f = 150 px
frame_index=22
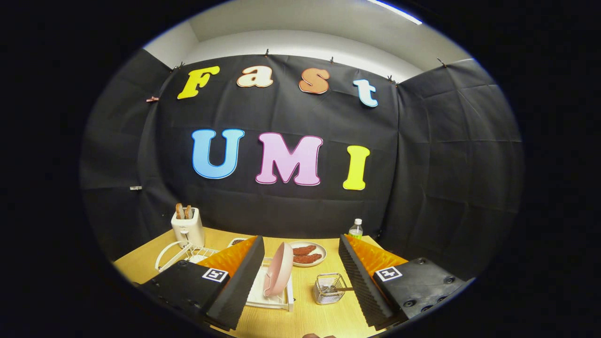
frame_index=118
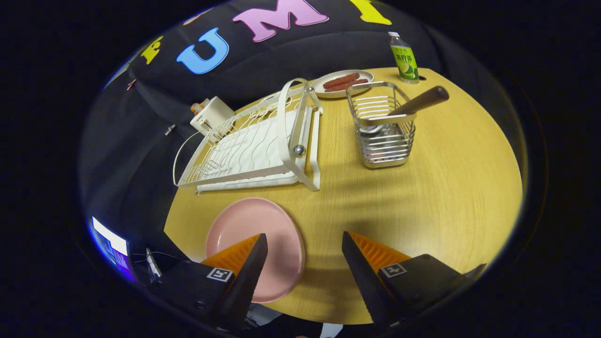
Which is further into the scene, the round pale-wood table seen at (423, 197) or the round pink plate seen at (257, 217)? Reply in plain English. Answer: Farther: the round pink plate
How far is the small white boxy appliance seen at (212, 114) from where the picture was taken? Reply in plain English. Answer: 47.0 centimetres or so.
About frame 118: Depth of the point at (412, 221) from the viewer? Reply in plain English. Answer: About 14.0 centimetres from the camera.
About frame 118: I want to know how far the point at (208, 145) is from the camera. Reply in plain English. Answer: Looks like 60.9 centimetres.
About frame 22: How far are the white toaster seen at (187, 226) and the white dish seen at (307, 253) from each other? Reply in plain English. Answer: About 53.0 centimetres apart.
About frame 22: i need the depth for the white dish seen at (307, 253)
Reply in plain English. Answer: Depth: 59.6 centimetres.
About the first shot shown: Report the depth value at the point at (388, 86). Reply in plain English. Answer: Somewhere near 91.9 centimetres.
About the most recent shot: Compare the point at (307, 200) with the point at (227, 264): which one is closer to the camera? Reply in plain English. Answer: The point at (227, 264) is the nearer one.
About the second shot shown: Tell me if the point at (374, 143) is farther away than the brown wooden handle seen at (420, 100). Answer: Yes
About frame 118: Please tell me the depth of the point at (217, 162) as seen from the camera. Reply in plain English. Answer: Its depth is about 45.1 centimetres.
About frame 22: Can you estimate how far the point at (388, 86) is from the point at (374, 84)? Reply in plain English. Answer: Somewhere around 15.6 centimetres.
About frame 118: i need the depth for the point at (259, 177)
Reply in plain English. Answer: Roughly 28.7 centimetres from the viewpoint.
